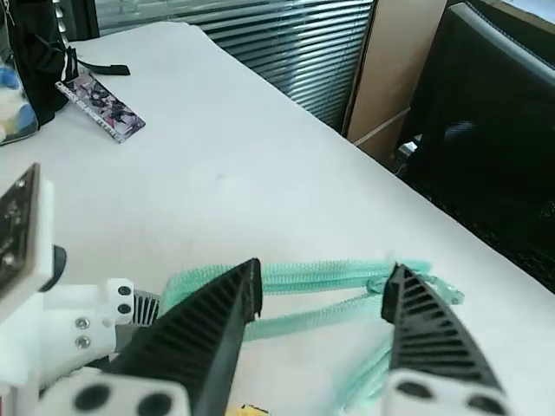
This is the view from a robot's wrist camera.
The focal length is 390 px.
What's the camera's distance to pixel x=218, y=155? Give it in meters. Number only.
0.488

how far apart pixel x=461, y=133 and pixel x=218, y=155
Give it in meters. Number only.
0.367

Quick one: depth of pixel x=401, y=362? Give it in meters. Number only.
0.084

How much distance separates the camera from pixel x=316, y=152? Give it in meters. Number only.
0.522

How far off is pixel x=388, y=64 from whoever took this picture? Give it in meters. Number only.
1.306

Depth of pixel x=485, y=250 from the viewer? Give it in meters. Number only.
0.459

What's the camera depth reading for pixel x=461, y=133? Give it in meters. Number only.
0.590

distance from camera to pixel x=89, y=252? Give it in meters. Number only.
0.372

